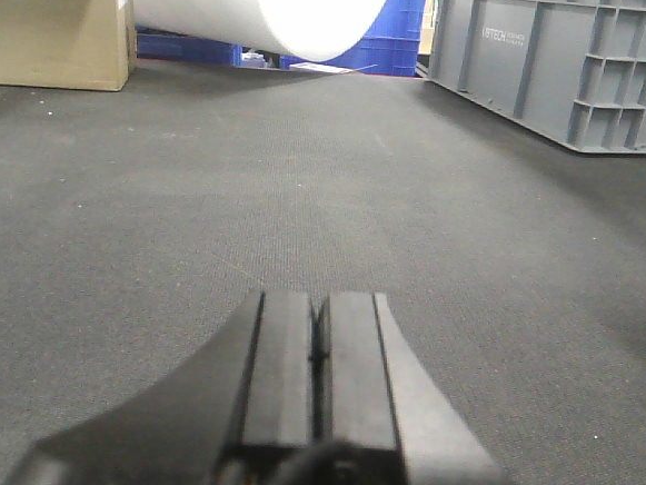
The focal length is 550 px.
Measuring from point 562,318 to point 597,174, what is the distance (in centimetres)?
38.8

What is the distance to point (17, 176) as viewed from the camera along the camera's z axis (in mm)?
548

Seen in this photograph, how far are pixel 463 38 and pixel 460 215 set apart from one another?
0.648 metres

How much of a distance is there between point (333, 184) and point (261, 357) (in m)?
0.523

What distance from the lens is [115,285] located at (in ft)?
1.254

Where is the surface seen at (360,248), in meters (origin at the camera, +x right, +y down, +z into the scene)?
(0.032, 0.005, 0.469)

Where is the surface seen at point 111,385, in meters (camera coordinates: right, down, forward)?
(-0.113, 0.076, 0.297)

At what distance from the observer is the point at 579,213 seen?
58.8cm

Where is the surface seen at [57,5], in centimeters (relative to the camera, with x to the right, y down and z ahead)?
(-41.6, -37.2, 83.9)

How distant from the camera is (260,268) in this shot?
1.387 ft

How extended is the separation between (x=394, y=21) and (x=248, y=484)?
5.157ft

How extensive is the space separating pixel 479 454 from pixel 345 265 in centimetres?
37.0

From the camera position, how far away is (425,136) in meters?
0.818

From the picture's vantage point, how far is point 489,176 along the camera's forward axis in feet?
2.213

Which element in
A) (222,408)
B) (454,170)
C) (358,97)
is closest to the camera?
(222,408)

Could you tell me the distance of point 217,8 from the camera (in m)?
0.999

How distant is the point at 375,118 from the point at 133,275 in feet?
1.937

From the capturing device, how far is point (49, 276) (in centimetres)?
38.5

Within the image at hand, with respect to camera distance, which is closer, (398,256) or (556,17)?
(398,256)

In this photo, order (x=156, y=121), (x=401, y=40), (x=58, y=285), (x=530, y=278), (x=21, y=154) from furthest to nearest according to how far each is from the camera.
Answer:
1. (x=401, y=40)
2. (x=156, y=121)
3. (x=21, y=154)
4. (x=530, y=278)
5. (x=58, y=285)

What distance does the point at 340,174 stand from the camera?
0.637 m

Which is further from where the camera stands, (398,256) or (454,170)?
(454,170)
